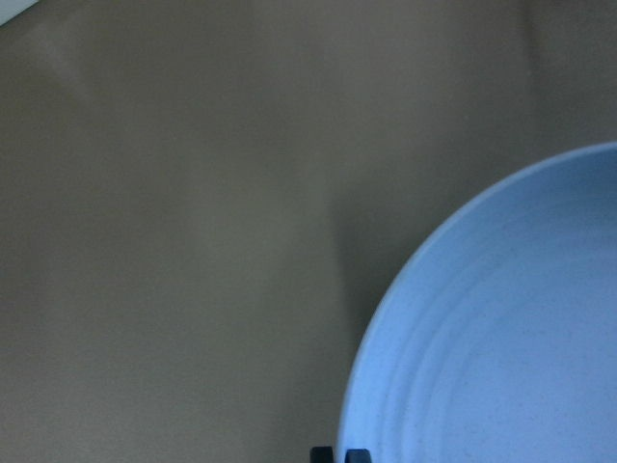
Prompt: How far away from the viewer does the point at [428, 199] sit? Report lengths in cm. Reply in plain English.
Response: The camera is 17.6 cm from the point at [428, 199].

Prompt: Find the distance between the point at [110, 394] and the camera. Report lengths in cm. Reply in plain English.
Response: Around 17.9 cm.

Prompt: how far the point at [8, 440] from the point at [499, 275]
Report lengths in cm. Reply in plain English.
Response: Straight line: 20.6 cm.

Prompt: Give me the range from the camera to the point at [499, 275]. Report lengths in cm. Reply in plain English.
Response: I'd say 17.3 cm.

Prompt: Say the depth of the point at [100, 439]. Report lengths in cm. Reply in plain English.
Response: It's 17.9 cm away.

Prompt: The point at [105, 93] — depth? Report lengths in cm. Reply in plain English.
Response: Looks like 18.2 cm.

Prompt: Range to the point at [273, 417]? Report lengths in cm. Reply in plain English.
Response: About 17.7 cm from the camera.

